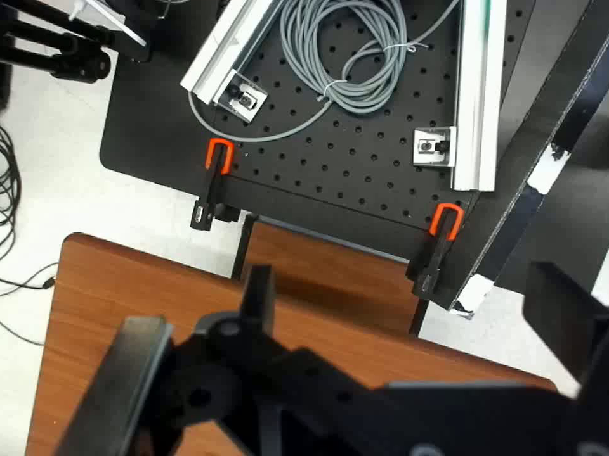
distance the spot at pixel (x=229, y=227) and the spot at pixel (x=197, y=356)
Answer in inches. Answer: approximately 48.7 inches
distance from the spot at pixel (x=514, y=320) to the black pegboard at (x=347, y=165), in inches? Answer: approximately 32.0 inches
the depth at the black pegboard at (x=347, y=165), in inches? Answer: approximately 20.3 inches
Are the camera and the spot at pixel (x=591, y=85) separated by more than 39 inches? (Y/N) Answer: N
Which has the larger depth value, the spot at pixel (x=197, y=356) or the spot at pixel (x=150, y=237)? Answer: the spot at pixel (x=150, y=237)
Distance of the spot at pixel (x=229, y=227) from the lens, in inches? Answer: approximately 52.5 inches
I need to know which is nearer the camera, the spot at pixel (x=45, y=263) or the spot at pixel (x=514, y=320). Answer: the spot at pixel (x=514, y=320)
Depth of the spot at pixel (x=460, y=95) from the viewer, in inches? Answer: approximately 17.9 inches
